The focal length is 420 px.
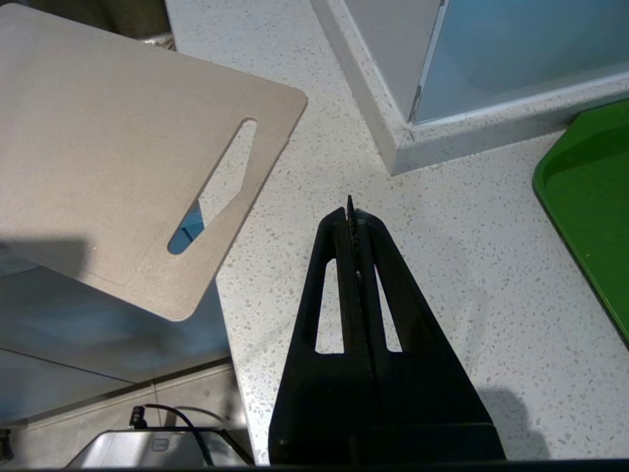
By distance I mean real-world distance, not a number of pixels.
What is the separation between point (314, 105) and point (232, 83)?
0.086 m

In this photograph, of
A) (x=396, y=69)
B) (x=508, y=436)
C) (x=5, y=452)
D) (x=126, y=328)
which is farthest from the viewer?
(x=5, y=452)

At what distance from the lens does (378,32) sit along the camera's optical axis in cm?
34.8

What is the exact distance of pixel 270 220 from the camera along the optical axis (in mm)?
361

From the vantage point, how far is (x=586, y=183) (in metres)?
0.374

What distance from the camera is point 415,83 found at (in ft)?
1.020

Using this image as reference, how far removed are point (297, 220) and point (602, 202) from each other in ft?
0.878

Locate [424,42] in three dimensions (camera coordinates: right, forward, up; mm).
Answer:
(73, 281, 130)

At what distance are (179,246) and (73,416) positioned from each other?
111.1cm

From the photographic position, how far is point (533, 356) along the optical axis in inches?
12.36

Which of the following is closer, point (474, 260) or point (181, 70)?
point (474, 260)

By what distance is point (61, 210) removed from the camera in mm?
360

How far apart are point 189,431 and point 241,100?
75.2 centimetres

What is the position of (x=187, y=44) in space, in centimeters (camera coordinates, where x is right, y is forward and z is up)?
(-13.8, 45.0, 20.6)

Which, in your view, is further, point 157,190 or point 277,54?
point 277,54

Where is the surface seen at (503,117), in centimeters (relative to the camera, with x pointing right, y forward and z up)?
(16.1, 35.7, 10.1)

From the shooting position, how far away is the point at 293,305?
32.8 cm

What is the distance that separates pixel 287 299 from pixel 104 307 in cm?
33.0

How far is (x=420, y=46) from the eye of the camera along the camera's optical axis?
286 millimetres

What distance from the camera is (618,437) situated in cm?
29.0

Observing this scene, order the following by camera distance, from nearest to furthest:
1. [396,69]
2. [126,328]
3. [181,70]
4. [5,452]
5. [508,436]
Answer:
[508,436] → [396,69] → [181,70] → [126,328] → [5,452]

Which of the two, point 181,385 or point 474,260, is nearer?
point 474,260

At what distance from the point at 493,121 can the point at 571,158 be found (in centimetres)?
8.5
